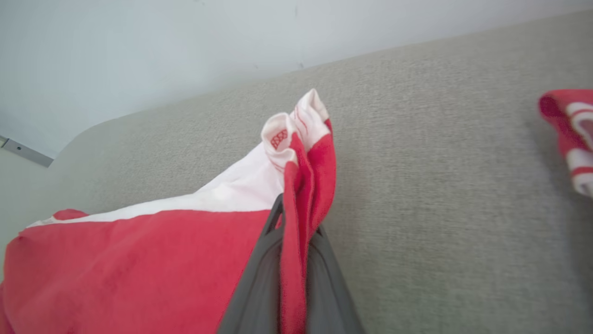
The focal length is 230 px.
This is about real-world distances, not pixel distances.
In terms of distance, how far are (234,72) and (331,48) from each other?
0.208m

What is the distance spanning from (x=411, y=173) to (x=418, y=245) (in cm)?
4.5

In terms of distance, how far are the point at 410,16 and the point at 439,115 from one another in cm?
24.0

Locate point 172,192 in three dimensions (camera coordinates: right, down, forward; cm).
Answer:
(-11.9, 2.5, 21.8)

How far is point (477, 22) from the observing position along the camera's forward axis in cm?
29.8

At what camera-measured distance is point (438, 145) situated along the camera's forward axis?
0.148 metres

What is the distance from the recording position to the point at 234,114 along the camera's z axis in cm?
25.2

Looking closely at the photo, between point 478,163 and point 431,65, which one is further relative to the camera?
point 431,65

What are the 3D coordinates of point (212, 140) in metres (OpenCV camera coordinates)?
(-0.087, -0.027, 0.238)

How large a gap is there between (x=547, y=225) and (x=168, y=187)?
0.276 meters

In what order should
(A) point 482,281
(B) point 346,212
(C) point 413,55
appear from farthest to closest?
(C) point 413,55 > (B) point 346,212 > (A) point 482,281

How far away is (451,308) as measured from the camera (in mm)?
106

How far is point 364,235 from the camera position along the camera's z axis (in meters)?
0.135

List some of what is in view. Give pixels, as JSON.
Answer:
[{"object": "garment", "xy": [140, 265]}]

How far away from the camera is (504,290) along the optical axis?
102 millimetres

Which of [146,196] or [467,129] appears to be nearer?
[467,129]

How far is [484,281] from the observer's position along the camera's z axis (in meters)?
0.106

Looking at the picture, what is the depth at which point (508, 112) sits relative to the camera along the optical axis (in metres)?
0.143
